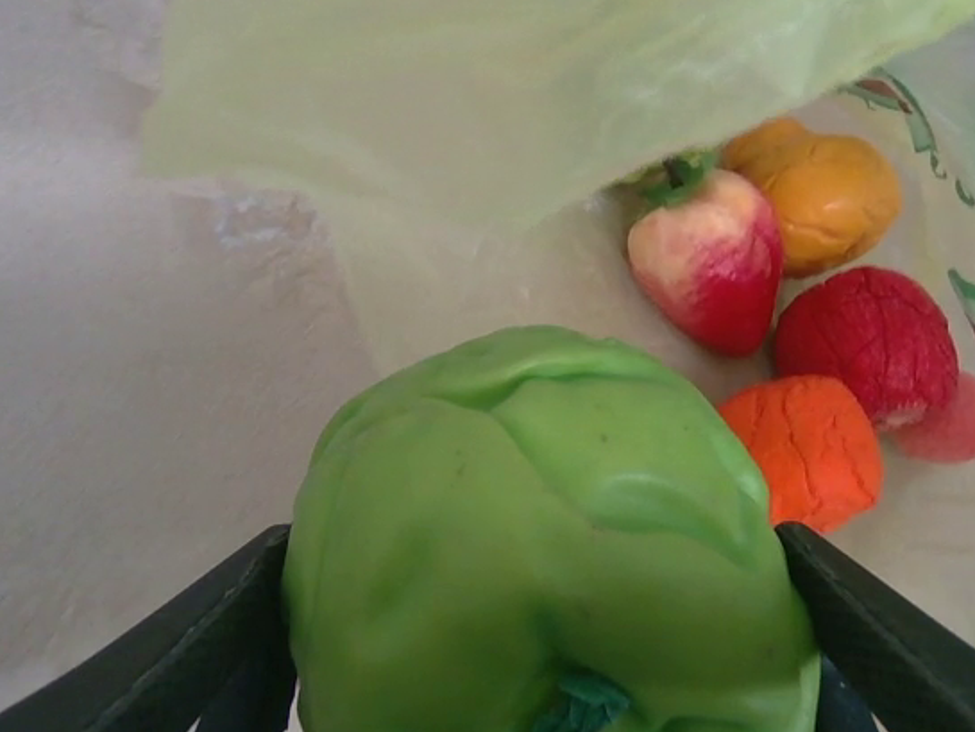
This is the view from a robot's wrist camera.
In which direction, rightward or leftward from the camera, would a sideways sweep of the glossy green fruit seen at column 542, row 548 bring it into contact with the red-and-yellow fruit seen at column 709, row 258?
rightward
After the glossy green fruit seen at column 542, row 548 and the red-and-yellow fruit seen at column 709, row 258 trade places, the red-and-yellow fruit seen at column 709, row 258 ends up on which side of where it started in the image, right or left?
left
